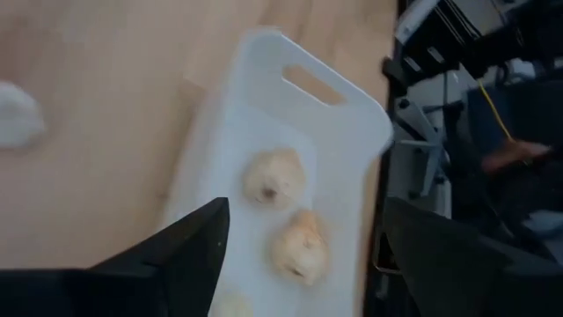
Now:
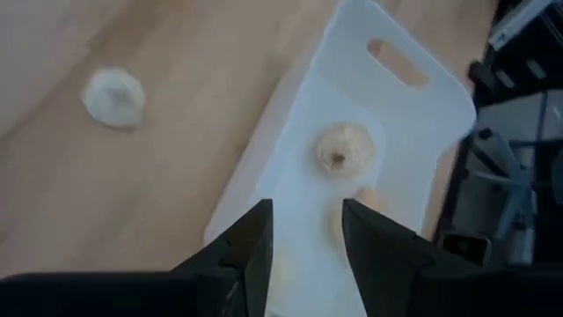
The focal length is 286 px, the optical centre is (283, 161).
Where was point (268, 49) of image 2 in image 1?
[176, 82]
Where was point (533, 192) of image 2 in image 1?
[445, 150]
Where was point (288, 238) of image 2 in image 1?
[230, 282]
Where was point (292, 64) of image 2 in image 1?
[206, 94]
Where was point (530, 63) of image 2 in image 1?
[430, 50]
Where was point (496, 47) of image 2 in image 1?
[402, 41]
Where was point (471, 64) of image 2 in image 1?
[383, 62]
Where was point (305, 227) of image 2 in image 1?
[247, 265]
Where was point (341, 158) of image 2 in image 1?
[272, 192]
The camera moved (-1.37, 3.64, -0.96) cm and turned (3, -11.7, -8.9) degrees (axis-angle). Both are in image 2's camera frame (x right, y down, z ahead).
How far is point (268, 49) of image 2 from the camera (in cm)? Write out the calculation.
Match in image 1: (176, 82)
Lens distortion: small
Without the rotation = (176, 82) rotated by (-3, 11.7, 8.9) degrees = (251, 91)
Shift in y = 91 − 49 = 42 px
Pixels from centre = 91 − 161 = -70 px
Depth = (focal length × move down − pixels from centre × move ahead) / shift = (286 × 3.64 − (-70) × (-0.96)) / 42 = (1041.04 − 67.2) / 42 = 973.84 / 42 = 23.2 cm
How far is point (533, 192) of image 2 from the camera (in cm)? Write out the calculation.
Match in image 1: (445, 150)
Lens distortion: small
Without the rotation = (445, 150) rotated by (-3, 11.7, 8.9) degrees = (532, 199)
Shift in y = 199 − 192 = 7 px, too small to triangulate
Depth ≈ 173.3 cm
